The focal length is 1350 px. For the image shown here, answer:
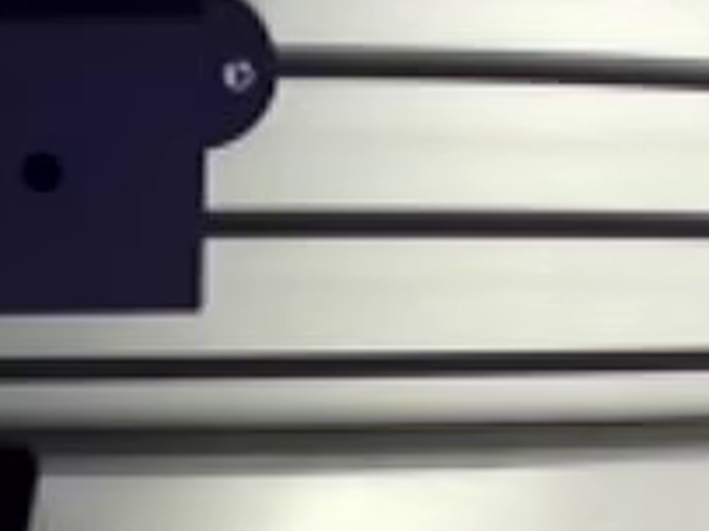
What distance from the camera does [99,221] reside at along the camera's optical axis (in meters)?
0.303

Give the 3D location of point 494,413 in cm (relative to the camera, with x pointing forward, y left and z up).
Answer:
(43.8, -4.6, -4.8)

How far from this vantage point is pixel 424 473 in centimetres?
43.2

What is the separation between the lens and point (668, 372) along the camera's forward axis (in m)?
0.442

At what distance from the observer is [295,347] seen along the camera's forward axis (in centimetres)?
41.2

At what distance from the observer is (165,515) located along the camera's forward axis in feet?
1.395

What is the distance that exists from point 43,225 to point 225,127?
74 mm

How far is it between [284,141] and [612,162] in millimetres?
99

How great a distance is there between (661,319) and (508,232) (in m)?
0.064

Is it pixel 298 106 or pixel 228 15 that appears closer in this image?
pixel 228 15

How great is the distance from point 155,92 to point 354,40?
0.090 m

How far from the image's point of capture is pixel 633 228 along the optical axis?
41.5cm

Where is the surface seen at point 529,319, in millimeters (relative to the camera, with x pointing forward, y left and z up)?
(420, -55, -17)

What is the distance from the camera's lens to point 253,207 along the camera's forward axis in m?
0.392

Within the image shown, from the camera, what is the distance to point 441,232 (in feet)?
1.321

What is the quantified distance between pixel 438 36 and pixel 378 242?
6.6cm

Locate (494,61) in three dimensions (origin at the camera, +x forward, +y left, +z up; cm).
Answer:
(38.2, -4.1, 5.8)

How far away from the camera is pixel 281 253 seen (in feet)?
1.299

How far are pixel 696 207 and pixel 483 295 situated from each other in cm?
7.3
